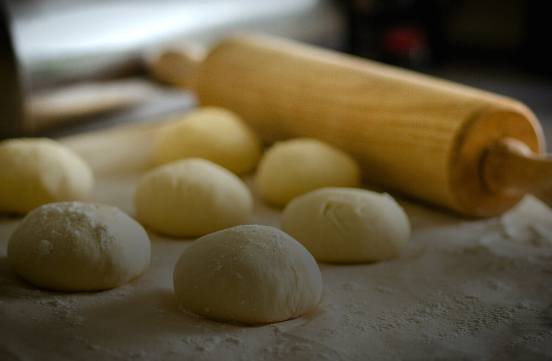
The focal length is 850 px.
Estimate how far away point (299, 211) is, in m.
0.522
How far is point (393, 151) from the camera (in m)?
0.594
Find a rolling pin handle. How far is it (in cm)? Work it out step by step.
Location: (176, 65)
Endpoints: (148, 71), (206, 55)
Size in the image = sqrt((206 - 148)^2 + (71 - 55)^2) = 60 px
True size ≈ 5.5 cm
Depth = focal length * true size / size in the image = 850 * 5.5 / 60 = 77.9 cm
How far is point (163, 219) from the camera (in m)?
0.538
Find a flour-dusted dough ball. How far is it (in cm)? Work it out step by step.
Location: (247, 276)
Endpoints: (174, 273), (321, 278)
Size in the image = sqrt((321 - 174)^2 + (278 - 273)^2) = 147 px
True size ≈ 7.7 cm
Depth = focal length * true size / size in the image = 850 * 7.7 / 147 = 44.5 cm
